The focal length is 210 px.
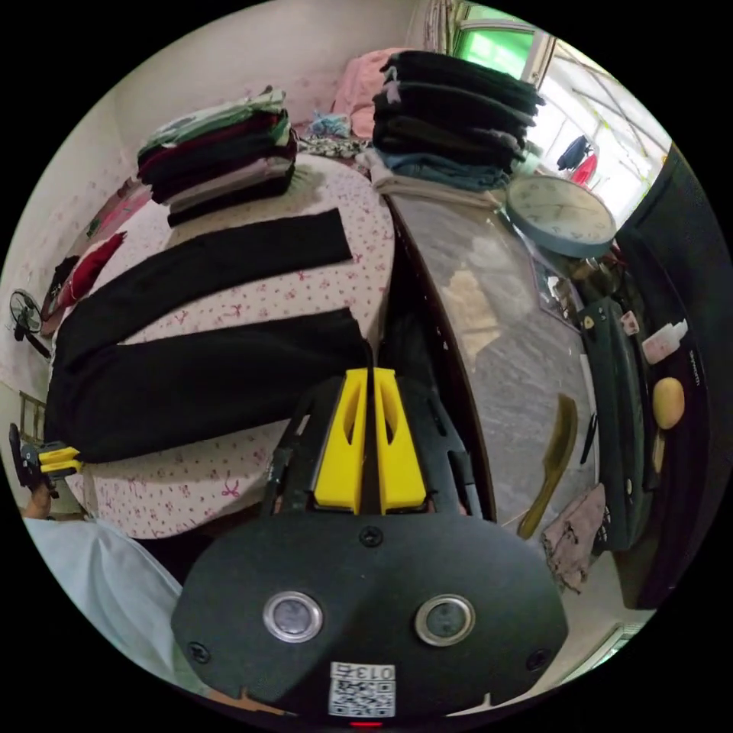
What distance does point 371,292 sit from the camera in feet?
1.01

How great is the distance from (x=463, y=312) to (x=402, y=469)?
0.28 meters

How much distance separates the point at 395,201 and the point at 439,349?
0.33 m

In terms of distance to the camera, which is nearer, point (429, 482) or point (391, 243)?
point (429, 482)

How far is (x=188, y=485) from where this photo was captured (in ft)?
0.64

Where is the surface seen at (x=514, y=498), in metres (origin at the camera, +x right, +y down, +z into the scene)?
(0.186, 0.160, 0.206)

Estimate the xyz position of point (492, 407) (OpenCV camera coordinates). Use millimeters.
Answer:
(158, 45, 243)

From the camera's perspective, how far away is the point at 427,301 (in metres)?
0.33

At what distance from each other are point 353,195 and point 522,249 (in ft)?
1.37

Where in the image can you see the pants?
[208, 382]

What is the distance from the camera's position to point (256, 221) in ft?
1.18

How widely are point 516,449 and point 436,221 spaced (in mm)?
426

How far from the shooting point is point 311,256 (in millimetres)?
318

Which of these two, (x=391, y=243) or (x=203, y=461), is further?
(x=391, y=243)

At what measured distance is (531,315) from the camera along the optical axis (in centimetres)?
30.2

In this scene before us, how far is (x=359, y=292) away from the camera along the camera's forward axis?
30.7 cm

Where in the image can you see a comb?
[553, 458]

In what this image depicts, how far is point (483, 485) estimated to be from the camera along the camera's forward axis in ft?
0.72

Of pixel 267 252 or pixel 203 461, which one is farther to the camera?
pixel 267 252

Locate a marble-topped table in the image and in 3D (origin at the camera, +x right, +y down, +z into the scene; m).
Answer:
(496, 360), at (0.178, -0.017, 0.265)
